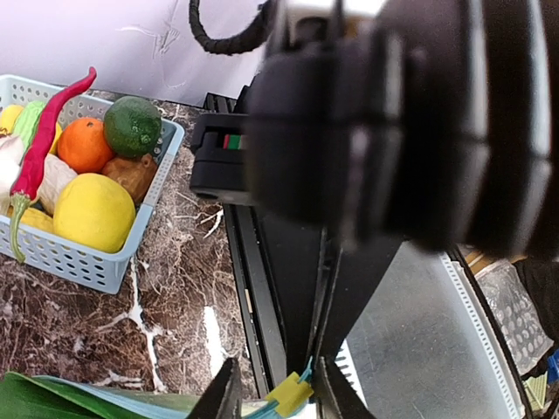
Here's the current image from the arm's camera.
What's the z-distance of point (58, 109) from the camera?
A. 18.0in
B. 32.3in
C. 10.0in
C
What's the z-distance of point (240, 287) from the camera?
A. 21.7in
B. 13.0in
B
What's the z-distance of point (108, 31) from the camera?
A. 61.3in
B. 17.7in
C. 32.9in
B
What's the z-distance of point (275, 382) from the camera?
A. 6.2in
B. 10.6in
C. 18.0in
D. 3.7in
B
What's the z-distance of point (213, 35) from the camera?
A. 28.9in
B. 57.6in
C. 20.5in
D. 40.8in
C
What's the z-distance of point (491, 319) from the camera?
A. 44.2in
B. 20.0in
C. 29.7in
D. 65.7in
B
